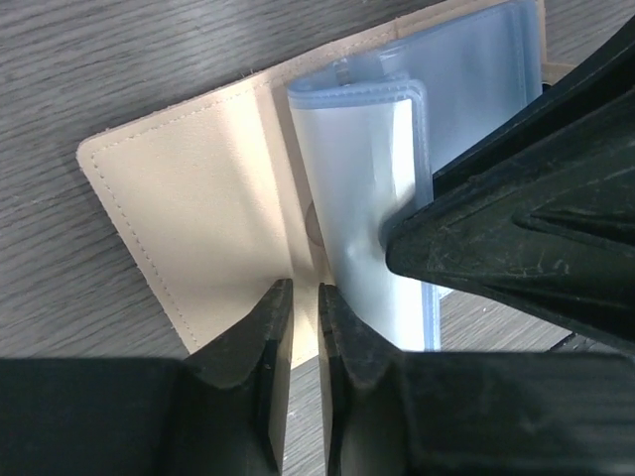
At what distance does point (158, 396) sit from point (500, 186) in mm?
85

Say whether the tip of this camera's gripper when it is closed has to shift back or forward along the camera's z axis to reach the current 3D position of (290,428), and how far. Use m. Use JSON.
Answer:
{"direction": "forward", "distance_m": 0.028}

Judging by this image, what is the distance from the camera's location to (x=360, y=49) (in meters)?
0.14

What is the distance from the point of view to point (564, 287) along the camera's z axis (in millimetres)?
104

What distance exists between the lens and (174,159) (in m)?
0.12

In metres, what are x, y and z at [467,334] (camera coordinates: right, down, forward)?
(0.073, 0.047, 0.210)

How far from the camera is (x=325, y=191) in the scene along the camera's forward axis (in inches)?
5.01

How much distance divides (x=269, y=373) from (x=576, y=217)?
0.240 feet

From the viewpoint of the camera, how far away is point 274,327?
10.1 cm

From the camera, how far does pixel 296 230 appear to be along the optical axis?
14.5 centimetres

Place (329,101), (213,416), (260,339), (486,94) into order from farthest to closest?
(486,94) → (329,101) → (260,339) → (213,416)

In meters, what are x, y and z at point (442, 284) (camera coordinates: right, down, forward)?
(0.033, 0.012, 0.115)

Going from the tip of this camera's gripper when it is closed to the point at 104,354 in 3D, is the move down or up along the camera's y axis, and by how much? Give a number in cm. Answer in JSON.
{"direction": "down", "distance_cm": 1.8}

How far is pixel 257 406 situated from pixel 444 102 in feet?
0.38

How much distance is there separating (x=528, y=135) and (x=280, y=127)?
70mm

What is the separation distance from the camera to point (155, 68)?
11.4cm

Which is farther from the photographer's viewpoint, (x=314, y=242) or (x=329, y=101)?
(x=314, y=242)

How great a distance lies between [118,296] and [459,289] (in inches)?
3.90

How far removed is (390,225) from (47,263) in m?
0.10

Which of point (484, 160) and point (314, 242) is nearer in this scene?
point (484, 160)

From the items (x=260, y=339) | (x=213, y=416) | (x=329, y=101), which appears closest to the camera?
(x=213, y=416)

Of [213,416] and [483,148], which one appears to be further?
[483,148]

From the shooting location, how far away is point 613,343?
0.323 feet

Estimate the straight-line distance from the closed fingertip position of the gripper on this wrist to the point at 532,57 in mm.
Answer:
117

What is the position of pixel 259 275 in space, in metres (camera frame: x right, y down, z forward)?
(-0.020, 0.012, 0.144)

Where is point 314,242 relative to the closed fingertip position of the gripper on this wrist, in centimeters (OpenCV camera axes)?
(0.4, -1.7, 0.0)

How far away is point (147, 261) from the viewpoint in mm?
127
